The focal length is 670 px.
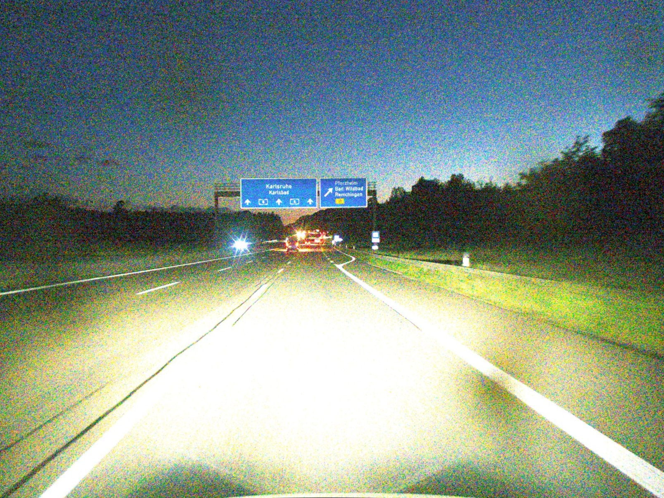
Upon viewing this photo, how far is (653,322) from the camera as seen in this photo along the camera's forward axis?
38.7 ft

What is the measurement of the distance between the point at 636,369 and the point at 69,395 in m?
6.70

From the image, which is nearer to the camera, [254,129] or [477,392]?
[477,392]

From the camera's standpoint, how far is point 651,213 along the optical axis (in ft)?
93.3

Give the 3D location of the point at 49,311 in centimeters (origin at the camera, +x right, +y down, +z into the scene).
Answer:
(-595, 126, 1405)

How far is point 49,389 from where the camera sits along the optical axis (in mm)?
6752

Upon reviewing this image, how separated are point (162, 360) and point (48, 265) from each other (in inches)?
766

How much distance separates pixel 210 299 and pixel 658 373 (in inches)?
458

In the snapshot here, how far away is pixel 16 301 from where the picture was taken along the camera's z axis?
16.0 metres

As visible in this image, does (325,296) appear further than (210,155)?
No

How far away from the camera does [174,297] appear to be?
17.8 metres

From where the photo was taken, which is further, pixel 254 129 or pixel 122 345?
pixel 254 129

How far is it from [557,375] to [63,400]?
215 inches

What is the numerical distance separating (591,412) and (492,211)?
48.3m

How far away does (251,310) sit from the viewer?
15057mm

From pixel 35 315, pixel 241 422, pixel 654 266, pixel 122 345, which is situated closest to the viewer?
pixel 241 422

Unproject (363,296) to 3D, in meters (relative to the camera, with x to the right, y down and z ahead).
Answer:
(0.90, 1.30, 19.32)

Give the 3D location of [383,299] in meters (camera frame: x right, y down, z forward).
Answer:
(1.42, 1.32, 18.51)

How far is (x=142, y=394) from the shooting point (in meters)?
6.62

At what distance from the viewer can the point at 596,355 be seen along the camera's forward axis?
31.2 feet

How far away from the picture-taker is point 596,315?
1404cm

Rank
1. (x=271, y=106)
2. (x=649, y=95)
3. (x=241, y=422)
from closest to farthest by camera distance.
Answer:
(x=241, y=422)
(x=649, y=95)
(x=271, y=106)

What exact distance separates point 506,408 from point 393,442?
1.64 meters
